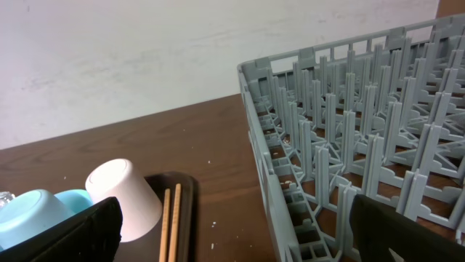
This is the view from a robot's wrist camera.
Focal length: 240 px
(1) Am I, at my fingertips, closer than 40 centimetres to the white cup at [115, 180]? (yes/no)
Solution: yes
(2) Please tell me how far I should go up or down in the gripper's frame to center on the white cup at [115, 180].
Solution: The up/down offset of the white cup at [115, 180] from the tool axis, in the gripper frame, is 9.2 centimetres down.
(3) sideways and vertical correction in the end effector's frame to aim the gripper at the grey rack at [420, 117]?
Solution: To center the grey rack at [420, 117] on the tool axis, the gripper moves 27.9 centimetres to the right and 5.6 centimetres down.
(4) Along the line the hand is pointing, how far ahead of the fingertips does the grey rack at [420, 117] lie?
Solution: Moving straight along its axis, the tool tip reaches the level of the grey rack at [420, 117] after 25.2 centimetres.
